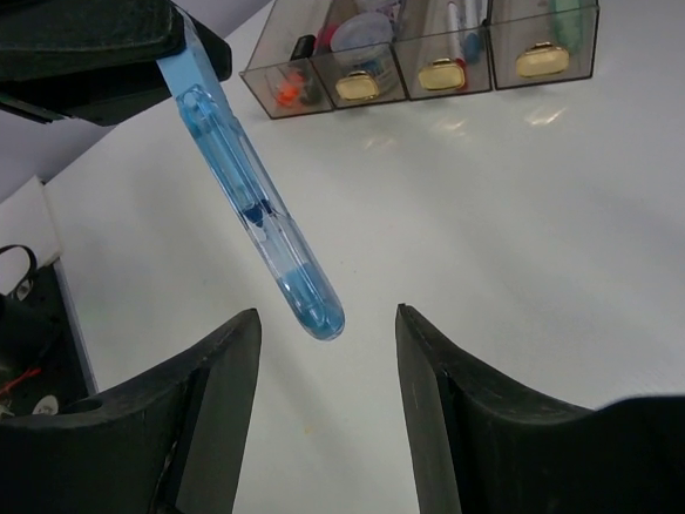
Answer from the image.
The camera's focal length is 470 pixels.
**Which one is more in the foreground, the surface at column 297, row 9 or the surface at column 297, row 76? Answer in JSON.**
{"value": "surface at column 297, row 76"}

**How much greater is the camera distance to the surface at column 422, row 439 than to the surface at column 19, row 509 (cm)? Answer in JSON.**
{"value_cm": 5.3}

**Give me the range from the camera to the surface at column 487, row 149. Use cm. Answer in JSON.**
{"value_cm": 38.1}

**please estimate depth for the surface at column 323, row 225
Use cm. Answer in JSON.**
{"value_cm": 40.6}

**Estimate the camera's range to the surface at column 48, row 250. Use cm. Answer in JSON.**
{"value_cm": 53.4}

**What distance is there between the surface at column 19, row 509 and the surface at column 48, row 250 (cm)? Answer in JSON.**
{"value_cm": 58.0}

